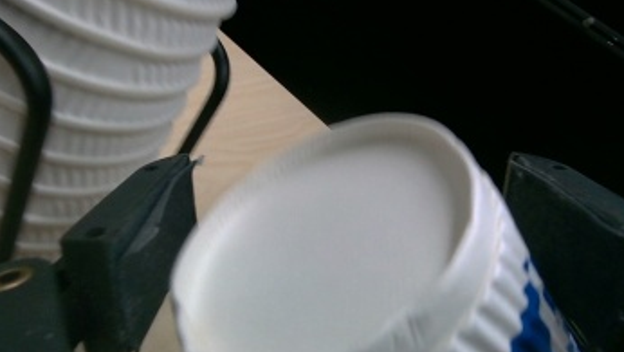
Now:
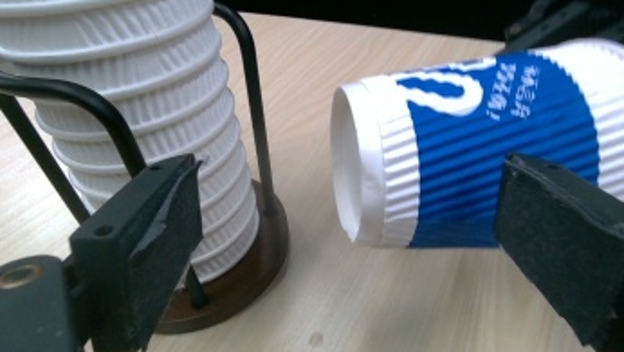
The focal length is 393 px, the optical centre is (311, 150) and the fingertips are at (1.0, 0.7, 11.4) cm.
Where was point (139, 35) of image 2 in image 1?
[133, 38]
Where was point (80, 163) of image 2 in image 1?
out of view
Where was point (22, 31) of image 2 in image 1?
out of view
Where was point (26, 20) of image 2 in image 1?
out of view
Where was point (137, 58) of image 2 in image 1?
[112, 56]
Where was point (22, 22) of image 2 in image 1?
out of view
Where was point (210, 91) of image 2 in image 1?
[158, 119]
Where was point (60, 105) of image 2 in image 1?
out of view
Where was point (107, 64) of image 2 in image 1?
[75, 42]
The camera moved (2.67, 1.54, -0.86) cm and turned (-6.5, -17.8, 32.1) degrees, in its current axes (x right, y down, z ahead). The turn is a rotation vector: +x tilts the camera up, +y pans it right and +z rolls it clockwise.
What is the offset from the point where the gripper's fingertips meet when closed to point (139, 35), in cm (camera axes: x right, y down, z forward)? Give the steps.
Match in image 1: (133, 38)
Lens distortion: small
Corrected for the turn = (133, 38) rotated by (6.5, 17.8, -32.1) degrees = (218, 77)
Parallax in x = 218 - 139 = 79 px
Pixels from centre = 218 - 311 = -93 px
Depth = (focal length × move right - pixels from centre × move ahead) / parallax = (393 × 2.67 - (-93) × (-0.86)) / 79 = (1049.31 - 79.98) / 79 = 969.33 / 79 = 12.3 cm
Right of the camera = (x - centre x) × depth / focal length = (139 - 311) × 12.3 / 393 = -5.4 cm
Down from the camera = (y - centre y) × depth / focal length = (35 - 150) × 12.3 / 393 = -3.6 cm
Offset = (right, down, depth) - fingertips = (-5.4, -3.6, 12.3) - (1.0, 0.7, 11.4) = (-6.4, -4.3, 0.9) cm
Between the fingers? no
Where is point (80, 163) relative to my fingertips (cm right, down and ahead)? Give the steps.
Match in image 1: out of view, so can't triangulate
Depth ≈ 14.8 cm
Right of the camera = (x - centre x) × depth / focal length = (80 - 311) × 14.8 / 393 = -8.7 cm
Down from the camera = (y - centre y) × depth / focal length = (163 - 150) × 14.8 / 393 = 0.5 cm
Offset = (right, down, depth) - fingertips = (-8.7, 0.5, 14.8) - (1.0, 0.7, 11.4) = (-9.7, -0.2, 3.4) cm
Between the fingers? no
